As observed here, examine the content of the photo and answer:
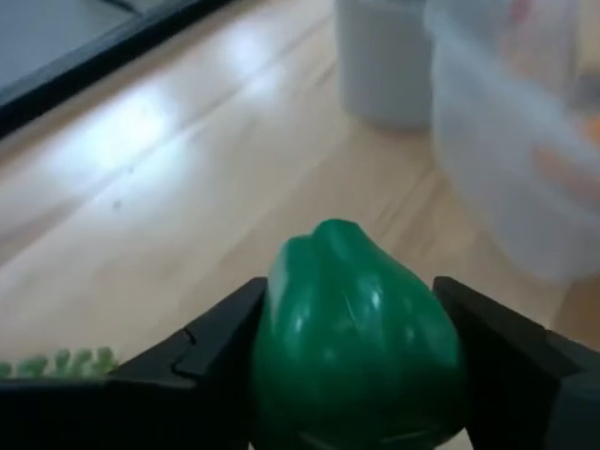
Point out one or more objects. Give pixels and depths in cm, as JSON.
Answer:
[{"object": "green pepper", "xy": [354, 336], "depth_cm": 7.0}]

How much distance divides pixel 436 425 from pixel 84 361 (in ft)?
0.492

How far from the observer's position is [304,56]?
1.005 ft

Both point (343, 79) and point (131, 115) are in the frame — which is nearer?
point (343, 79)

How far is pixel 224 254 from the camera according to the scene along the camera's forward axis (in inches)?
7.97

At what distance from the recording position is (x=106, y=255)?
0.689ft

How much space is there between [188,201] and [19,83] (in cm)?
17.5

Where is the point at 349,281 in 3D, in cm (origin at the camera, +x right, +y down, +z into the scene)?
(1.0, 1.1, 7.8)

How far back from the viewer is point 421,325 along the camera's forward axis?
0.072 meters

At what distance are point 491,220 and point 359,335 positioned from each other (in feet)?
0.473

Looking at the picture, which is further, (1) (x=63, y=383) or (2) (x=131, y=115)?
(2) (x=131, y=115)

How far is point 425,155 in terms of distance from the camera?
229 millimetres

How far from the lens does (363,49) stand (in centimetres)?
21.1

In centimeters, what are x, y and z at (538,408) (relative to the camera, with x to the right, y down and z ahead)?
(3.7, 2.8, 6.0)

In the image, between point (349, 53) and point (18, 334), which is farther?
point (349, 53)

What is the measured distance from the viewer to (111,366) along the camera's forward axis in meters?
0.168

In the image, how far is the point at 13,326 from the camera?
19.0cm

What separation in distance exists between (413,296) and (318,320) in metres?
0.019
